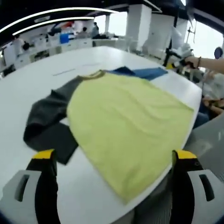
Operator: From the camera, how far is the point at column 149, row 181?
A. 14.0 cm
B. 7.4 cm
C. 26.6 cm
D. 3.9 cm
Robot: A. 14.0 cm
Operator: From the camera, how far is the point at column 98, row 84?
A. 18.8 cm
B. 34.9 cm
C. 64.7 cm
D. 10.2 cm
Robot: B. 34.9 cm
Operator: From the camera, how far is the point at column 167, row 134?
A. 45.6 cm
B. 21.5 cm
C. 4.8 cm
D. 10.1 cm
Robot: B. 21.5 cm
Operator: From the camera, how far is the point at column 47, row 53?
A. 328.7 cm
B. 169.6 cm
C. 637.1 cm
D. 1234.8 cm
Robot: A. 328.7 cm
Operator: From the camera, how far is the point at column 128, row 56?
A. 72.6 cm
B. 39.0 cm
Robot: A. 72.6 cm
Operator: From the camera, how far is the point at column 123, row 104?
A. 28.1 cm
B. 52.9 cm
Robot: A. 28.1 cm
